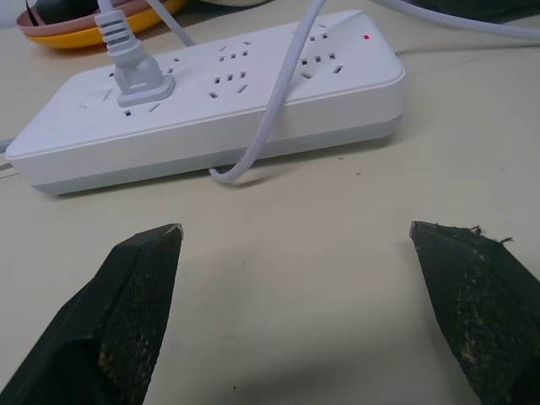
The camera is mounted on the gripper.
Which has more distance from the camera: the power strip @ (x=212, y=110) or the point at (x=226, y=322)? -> Looks like the power strip @ (x=212, y=110).
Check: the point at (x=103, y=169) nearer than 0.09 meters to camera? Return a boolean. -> false
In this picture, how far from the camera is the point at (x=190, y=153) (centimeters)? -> Around 15.8 centimeters.
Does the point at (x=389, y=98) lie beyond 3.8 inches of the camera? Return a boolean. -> true
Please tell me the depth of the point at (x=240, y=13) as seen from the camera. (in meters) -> About 0.351 meters.
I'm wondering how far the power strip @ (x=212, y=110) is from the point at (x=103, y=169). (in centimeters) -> I'd say 6.4 centimeters.
